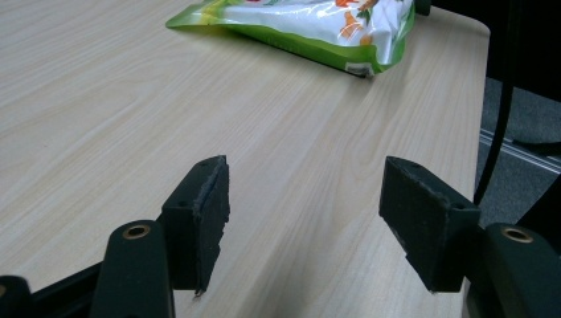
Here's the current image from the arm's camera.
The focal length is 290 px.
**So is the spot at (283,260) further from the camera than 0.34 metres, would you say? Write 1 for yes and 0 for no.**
0

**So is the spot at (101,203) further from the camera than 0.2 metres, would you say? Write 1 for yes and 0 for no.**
0

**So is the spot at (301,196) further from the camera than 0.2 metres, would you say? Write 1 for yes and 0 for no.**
0

